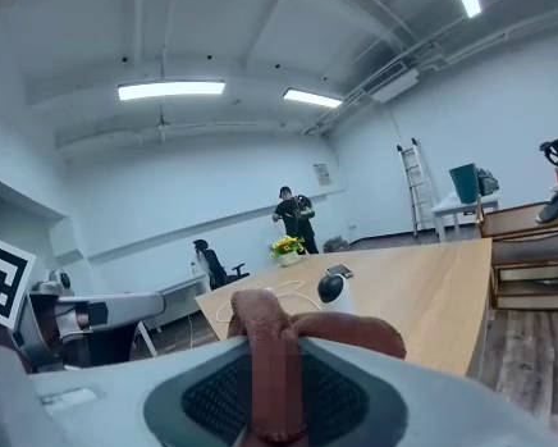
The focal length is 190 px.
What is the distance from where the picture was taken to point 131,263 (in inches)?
95.53

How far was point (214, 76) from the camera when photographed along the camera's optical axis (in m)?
2.29

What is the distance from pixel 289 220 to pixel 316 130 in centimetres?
270.4

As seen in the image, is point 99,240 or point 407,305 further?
point 99,240

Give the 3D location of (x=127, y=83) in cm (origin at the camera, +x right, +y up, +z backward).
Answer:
(-153.2, 145.5, -145.3)

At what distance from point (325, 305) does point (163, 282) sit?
2.97 metres

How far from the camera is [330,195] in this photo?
15.316ft

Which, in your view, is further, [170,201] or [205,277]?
[170,201]

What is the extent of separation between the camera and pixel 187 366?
5.7cm

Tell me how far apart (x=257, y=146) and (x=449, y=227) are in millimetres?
4058

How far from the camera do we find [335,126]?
4.68 meters

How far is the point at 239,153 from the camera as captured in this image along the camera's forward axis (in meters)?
3.60

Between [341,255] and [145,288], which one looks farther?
[145,288]

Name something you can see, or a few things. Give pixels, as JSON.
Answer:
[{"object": "cloth", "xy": [275, 363]}]

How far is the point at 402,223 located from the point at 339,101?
2.76 metres

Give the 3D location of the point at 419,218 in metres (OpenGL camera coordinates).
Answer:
(2.825, 0.145, -3.412)

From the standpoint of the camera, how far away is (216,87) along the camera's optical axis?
202.4 cm

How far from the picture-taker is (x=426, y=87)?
270.8 cm
